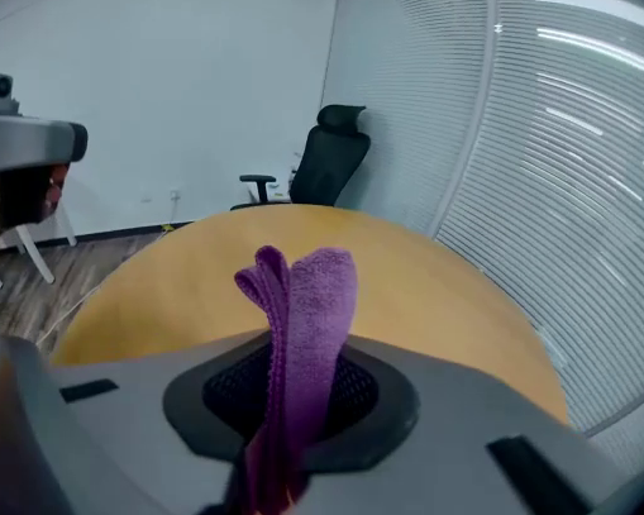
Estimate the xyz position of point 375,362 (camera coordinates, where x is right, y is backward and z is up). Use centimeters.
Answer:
(2.3, -7.5, -4.4)

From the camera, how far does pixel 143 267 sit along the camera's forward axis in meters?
0.281

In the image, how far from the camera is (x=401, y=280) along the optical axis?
0.449 meters

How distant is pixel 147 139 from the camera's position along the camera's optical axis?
3.128ft

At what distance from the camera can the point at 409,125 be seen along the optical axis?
778 mm

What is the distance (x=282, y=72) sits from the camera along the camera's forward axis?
1.120 metres

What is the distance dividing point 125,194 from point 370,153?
6.447 ft

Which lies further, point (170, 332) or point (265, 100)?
point (265, 100)

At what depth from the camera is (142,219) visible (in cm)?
127.9

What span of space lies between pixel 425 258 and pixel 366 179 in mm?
738

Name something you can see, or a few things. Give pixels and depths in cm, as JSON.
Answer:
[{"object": "folded fabric", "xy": [309, 310], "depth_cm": 8.1}]

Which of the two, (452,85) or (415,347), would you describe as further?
(452,85)

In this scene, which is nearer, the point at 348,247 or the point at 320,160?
the point at 348,247

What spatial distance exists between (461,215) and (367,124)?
749 mm

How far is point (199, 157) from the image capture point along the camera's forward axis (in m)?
1.266

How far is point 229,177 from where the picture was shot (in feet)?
4.942

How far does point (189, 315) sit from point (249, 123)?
1639 mm

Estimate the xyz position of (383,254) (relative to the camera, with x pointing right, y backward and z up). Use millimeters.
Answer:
(171, -522, 5)
